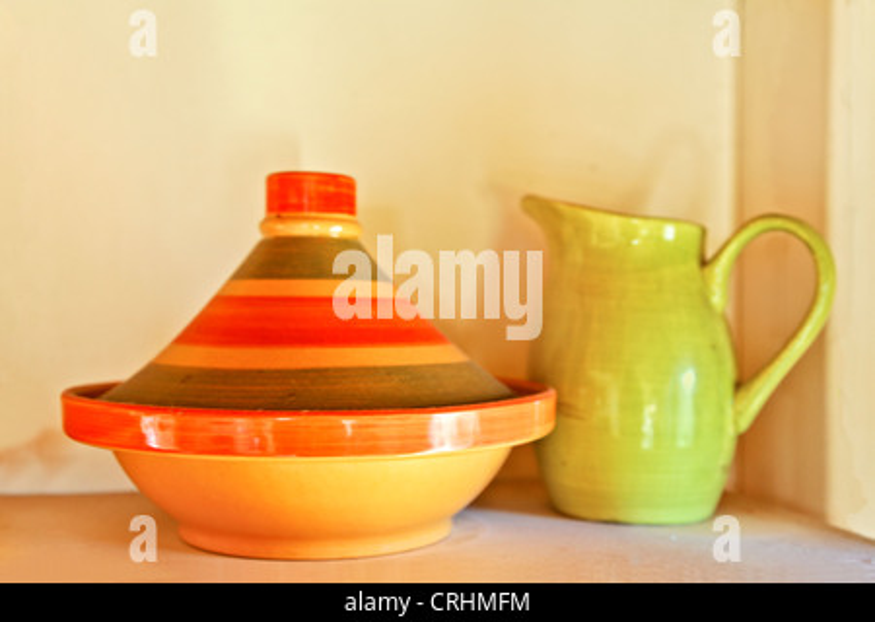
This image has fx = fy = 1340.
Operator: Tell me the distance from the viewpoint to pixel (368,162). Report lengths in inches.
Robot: about 35.5 in
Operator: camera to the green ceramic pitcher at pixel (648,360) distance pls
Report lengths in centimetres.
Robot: about 77.2 cm
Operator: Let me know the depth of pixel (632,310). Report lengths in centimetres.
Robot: about 78.0 cm
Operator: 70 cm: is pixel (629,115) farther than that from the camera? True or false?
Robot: true
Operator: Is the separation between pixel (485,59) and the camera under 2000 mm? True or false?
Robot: true
